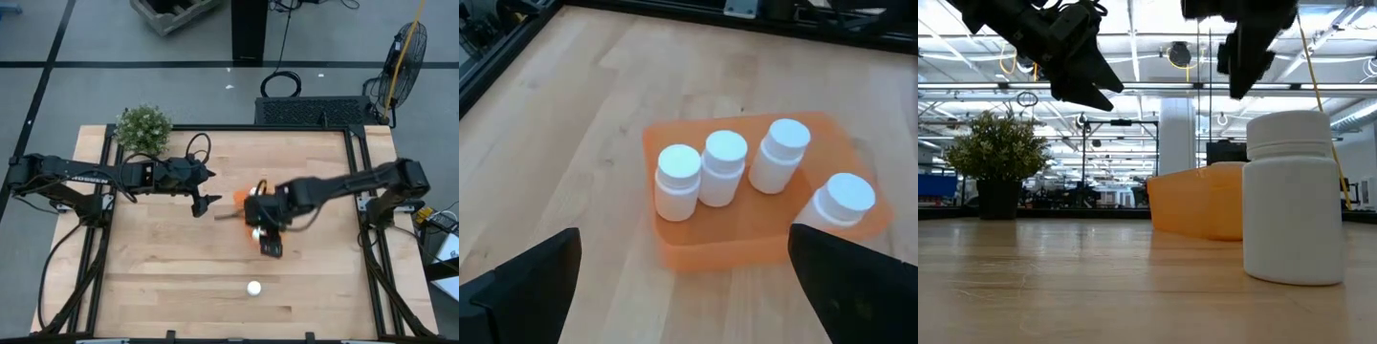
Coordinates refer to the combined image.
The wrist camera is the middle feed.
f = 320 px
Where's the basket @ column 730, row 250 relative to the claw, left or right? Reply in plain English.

The basket @ column 730, row 250 lies to the gripper's right.

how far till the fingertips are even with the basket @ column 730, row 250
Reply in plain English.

Along the gripper's pointing direction, the basket @ column 730, row 250 lies ahead of the fingertips by 124 mm.

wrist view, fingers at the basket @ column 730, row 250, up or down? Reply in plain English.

In the camera picture, the jaws need to travel toward the basket @ column 730, row 250 by going down.

